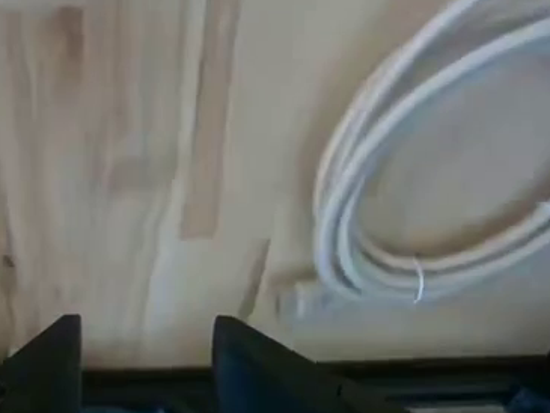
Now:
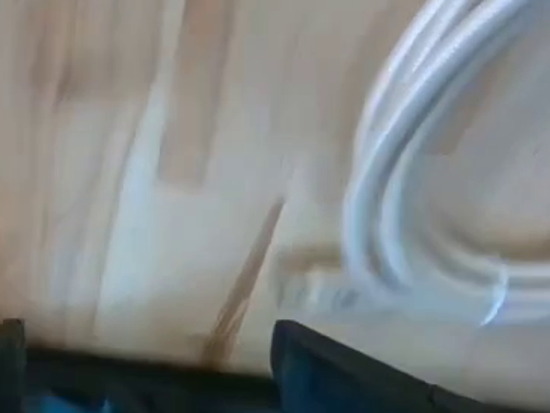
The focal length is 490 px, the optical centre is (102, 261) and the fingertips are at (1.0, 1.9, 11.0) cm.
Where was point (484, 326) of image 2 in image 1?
[416, 305]
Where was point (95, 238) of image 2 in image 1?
[139, 286]
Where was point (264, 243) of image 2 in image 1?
[259, 271]
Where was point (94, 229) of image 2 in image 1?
[137, 280]
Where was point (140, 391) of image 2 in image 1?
[185, 395]
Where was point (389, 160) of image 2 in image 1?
[338, 207]
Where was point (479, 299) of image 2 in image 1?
[409, 287]
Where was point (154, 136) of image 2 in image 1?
[177, 208]
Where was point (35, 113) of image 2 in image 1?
[92, 206]
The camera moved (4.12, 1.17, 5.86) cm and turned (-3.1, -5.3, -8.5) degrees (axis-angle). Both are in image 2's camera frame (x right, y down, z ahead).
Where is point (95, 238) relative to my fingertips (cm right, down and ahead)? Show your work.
Match in image 1: (139, 286)
Lens distortion: small
Without the rotation = (139, 286) rotated by (3.1, 5.3, 8.5) degrees = (183, 268)
Parallax in x = 183 - 95 = 88 px
Pixels from centre = 183 - 102 = 81 px
Depth = (focal length * move right - pixels from centre * move ahead) / parallax = (490 * 4.12 - 81 * 5.86) / 88 = (2018.8 - 474.66) / 88 = 1544.14 / 88 = 17.5 cm
Right of the camera = (x - centre x) * depth / focal length = (95 - 102) * 17.5 / 490 = -0.2 cm
Down from the camera = (y - centre y) * depth / focal length = (238 - 261) * 17.5 / 490 = -0.8 cm
From the fingertips = (right, down, depth) - fingertips = (-0.2, -0.8, 17.5) - (1.0, 1.9, 11.0) = (-1.2, -2.7, 6.5) cm
Between the fingers? no
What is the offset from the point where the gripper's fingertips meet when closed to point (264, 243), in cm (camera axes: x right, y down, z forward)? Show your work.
Match in image 1: (259, 271)
Lens distortion: small
Without the rotation = (259, 271) rotated by (3.1, 5.3, 8.5) degrees = (309, 272)
Parallax in x = 309 - 264 = 45 px
Pixels from centre = 309 - 102 = 207 px
Depth = (focal length * move right - pixels from centre * move ahead) / parallax = (490 * 4.12 - 207 * 5.86) / 45 = (2018.8 - 1213.02) / 45 = 805.78 / 45 = 17.9 cm
Right of the camera = (x - centre x) * depth / focal length = (264 - 102) * 17.9 / 490 = 5.9 cm
Down from the camera = (y - centre y) * depth / focal length = (243 - 261) * 17.9 / 490 = -0.7 cm
From the fingertips = (right, down, depth) - fingertips = (5.9, -0.7, 17.9) - (1.0, 1.9, 11.0) = (4.9, -2.6, 6.9) cm
Between the fingers? no
